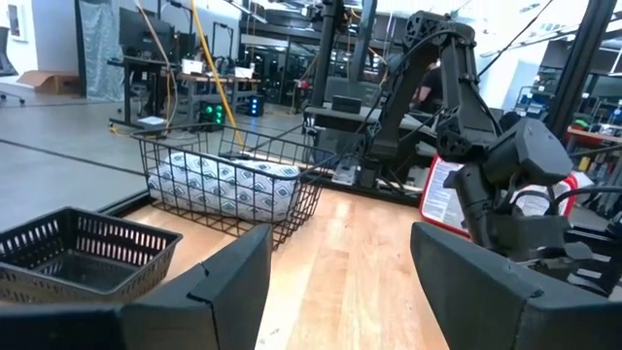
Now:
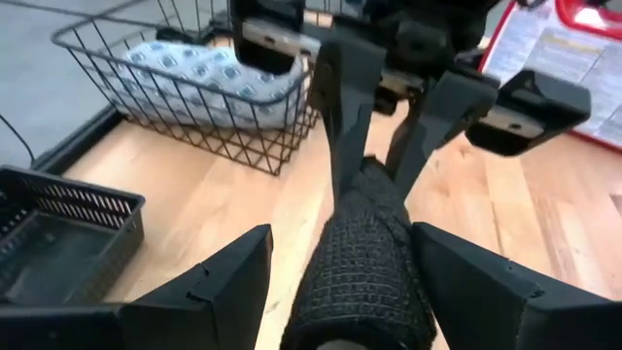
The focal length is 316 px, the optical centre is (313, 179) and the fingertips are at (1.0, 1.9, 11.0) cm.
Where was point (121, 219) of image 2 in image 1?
[152, 256]
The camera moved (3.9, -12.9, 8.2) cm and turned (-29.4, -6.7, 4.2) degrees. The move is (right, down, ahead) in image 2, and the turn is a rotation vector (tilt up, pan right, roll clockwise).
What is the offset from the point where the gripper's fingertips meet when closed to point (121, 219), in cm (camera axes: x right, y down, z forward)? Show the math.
In image 1: (152, 256)
Lens distortion: small
With the camera's turn undone = (152, 256) rotated by (29.4, 6.7, -4.2) degrees = (196, 100)
Disparity in y = 100 − 219 = -119 px
Pixels from centre = 100 − 179 = -79 px
Depth = (focal length × move down − pixels from centre × move ahead) ÷ disparity = (316 × (-12.9) − (-79) × 8.2) ÷ (-119) = (-4076.4 − (-647.8)) ÷ (-119) = -3428.6 ÷ (-119) = 28.8 cm
Right of the camera ≈ -17.7 cm
Down from the camera ≈ 3.7 cm
From the fingertips = (right, down, depth) − fingertips = (-17.7, 3.7, 28.8) − (1.0, 1.9, 11.0) = (-18.7, 1.8, 17.8) cm
Between the fingers? no
